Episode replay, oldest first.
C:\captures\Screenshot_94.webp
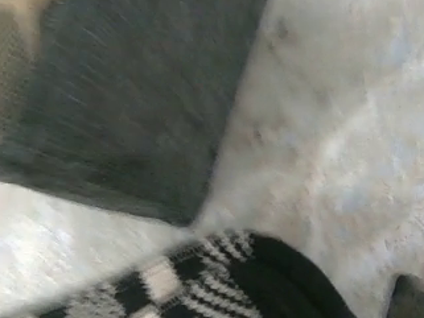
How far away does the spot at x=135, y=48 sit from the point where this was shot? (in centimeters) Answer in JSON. {"value_cm": 10}
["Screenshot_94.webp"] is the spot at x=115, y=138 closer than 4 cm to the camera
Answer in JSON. {"value": false}
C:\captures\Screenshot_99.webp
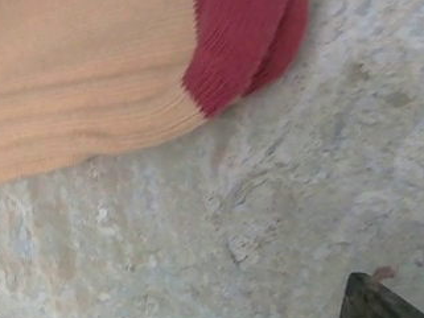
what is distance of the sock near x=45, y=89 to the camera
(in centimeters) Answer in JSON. {"value_cm": 18}
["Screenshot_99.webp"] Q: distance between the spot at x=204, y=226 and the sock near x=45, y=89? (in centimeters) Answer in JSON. {"value_cm": 8}
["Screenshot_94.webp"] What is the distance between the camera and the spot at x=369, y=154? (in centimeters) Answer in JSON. {"value_cm": 16}
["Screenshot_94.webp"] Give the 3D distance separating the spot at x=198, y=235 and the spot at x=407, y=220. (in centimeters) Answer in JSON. {"value_cm": 6}
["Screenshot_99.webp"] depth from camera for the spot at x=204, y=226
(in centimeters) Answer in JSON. {"value_cm": 16}
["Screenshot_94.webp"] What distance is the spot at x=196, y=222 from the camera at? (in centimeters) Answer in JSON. {"value_cm": 17}
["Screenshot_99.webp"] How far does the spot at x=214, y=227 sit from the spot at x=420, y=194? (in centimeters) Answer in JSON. {"value_cm": 6}
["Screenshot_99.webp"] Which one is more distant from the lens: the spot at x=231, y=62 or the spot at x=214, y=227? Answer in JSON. {"value": "spot at x=214, y=227"}
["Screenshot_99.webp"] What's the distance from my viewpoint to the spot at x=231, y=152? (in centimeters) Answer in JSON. {"value_cm": 16}
